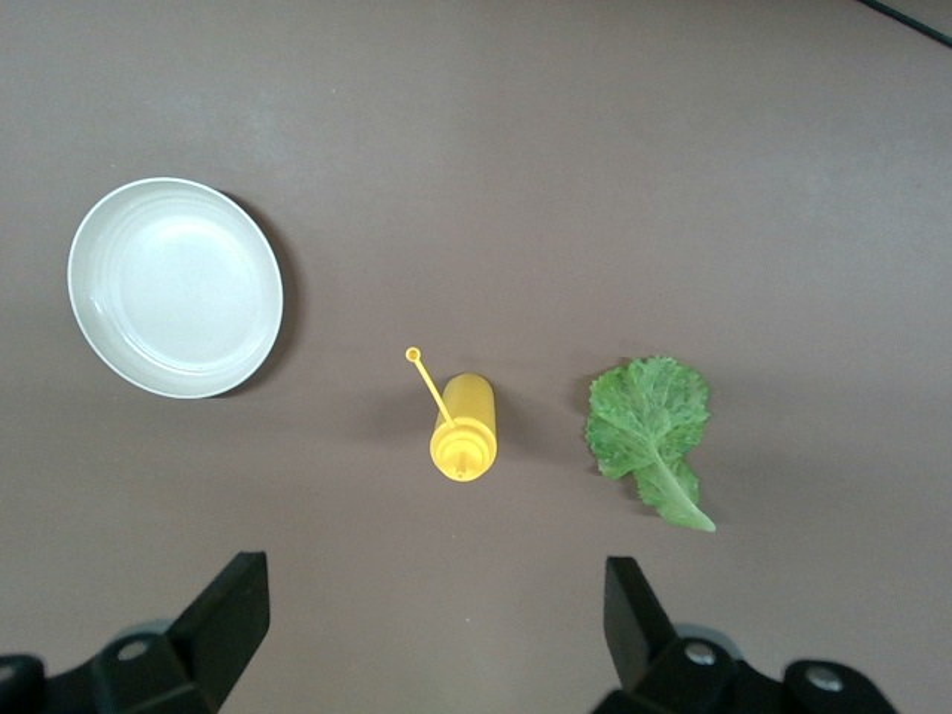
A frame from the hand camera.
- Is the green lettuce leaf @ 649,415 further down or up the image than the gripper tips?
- The green lettuce leaf @ 649,415 is further up in the image.
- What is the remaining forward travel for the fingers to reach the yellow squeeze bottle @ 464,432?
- 9.4 inches from the fingertips.
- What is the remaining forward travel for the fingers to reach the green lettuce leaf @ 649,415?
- 14.1 inches from the fingertips.
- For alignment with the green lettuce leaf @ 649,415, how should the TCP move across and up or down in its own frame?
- Move 6.6 inches right and 1.3 inches down.
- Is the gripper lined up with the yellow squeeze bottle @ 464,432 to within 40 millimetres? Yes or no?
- yes
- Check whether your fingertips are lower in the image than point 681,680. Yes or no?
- No.
